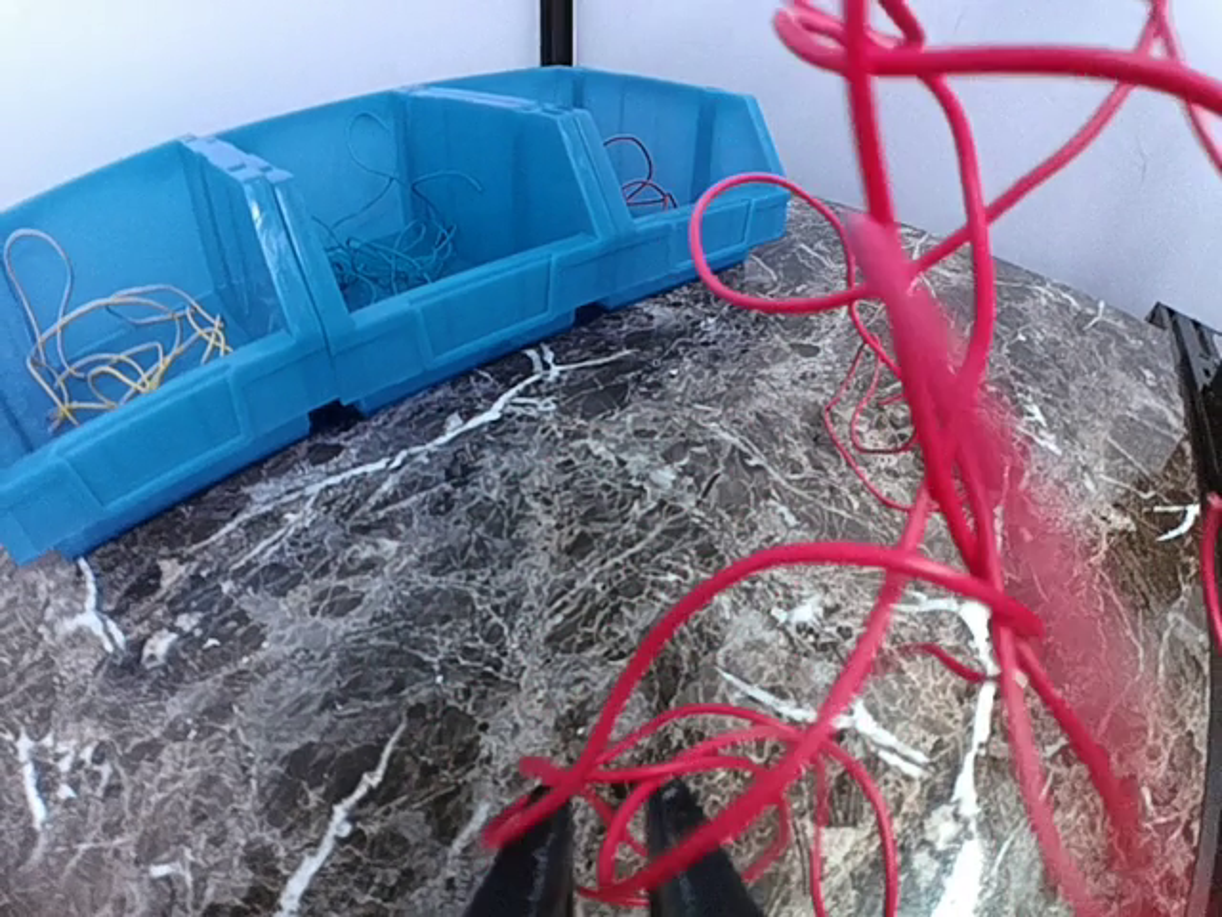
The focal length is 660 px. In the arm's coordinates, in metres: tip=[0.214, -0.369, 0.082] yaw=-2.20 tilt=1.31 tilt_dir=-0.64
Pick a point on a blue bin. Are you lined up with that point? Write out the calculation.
Blue bin: pixel (180, 218)
Where the gripper would land if lowered straight down: (602, 902)
Gap right in the picture ≈ -0.267 m
Gap up in the picture ≈ 0.326 m
Picture right, in the arm's axes = (cos(yaw), sin(yaw)) = (cos(-2.20), sin(-2.20)) = (-0.589, -0.808)
Picture up, in the arm's axes = (-sin(yaw), cos(yaw)) = (0.808, -0.589)
Move = gap right * picture right + gap up * picture up = -0.267 * (-0.589, -0.808) + 0.326 * (0.808, -0.589) = (0.421, 0.024) m
Goal = tip + move = (0.214, -0.369) + (0.421, 0.024) = (0.635, -0.345) m
Length of the move = sqrt(0.421^2 + 0.024^2) = 0.422 m
Lined up (within 0.02 m)? 0.422 >= 0.02, so no
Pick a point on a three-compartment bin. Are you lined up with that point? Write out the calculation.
Three-compartment bin: pixel (455, 228)
Where the gripper would land if lowered straight down: (602, 902)
Gap right in the picture ≈ -0.092 m
Gap up in the picture ≈ 0.371 m
Picture right, in the arm's axes = (cos(yaw), sin(yaw)) = (cos(-2.20), sin(-2.20)) = (-0.589, -0.808)
Picture up, in the arm's axes = (-sin(yaw), cos(yaw)) = (0.808, -0.589)
Move = gap right * picture right + gap up * picture up = -0.092 * (-0.589, -0.808) + 0.371 * (0.808, -0.589) = (0.354, -0.144) m
Goal = tip + move = (0.214, -0.369) + (0.354, -0.144) = (0.568, -0.513) m
Length of the move = sqrt(0.354^2 + (-0.144)^2) = 0.382 m
Lined up (within 0.02 m)? 0.382 >= 0.02, so no
